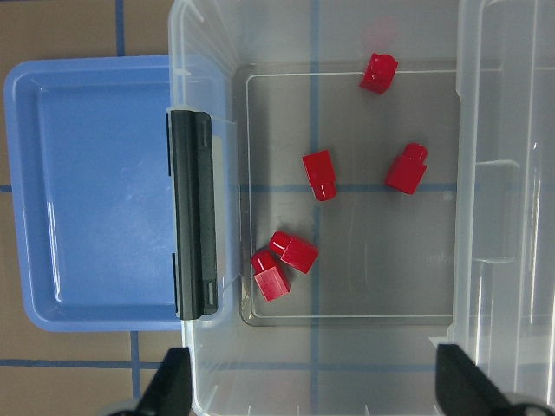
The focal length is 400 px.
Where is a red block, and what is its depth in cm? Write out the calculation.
Location: (319, 175)
Opposite edges: (315, 153), (328, 199)
Size in the image = sqrt((328 - 315)^2 + (199 - 153)^2) = 48 px
Actual size ≈ 5.7 cm
Depth = focal length * actual size / size in the image = 400 * 5.7 / 48 = 47.5 cm
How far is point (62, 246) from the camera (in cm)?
52.6
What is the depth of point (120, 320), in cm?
51.7
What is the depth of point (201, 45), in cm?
37.1
